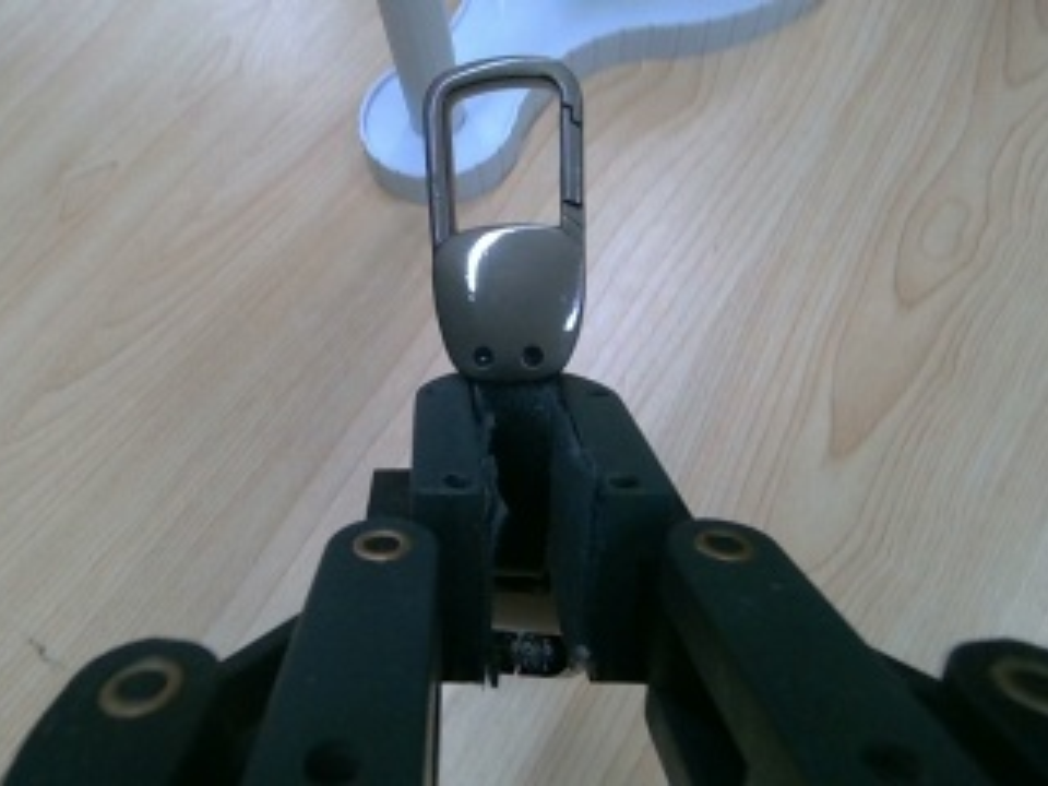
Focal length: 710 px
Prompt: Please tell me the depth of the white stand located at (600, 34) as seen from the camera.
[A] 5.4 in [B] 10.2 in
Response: B

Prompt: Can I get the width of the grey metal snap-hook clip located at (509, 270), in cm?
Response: 2.5 cm

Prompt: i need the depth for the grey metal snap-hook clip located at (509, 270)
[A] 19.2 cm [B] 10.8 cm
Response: B

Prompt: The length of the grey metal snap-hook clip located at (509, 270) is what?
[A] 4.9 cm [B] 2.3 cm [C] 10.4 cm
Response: A

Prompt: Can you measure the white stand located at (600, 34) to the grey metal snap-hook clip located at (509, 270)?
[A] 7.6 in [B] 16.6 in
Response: A

